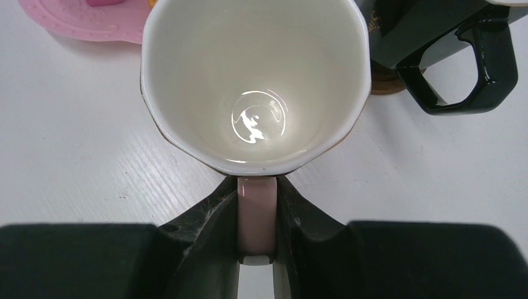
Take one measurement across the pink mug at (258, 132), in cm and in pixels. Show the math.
Real size ~ 6.2 cm
Opposite edges: (160, 132), (348, 132)
Size in pixels = 348 - 160 = 188 px
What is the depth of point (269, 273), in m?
0.20
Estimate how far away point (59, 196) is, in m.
0.21
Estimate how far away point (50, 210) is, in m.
0.20
